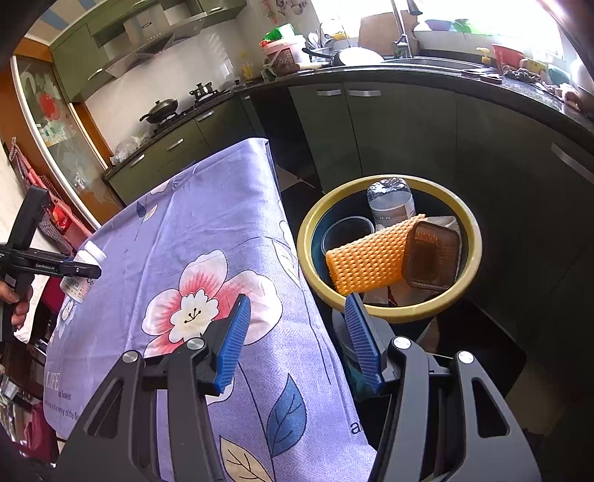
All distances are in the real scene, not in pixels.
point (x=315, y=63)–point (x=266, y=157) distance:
700 millimeters
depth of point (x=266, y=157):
417 millimeters
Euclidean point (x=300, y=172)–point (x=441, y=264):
1382 millimeters
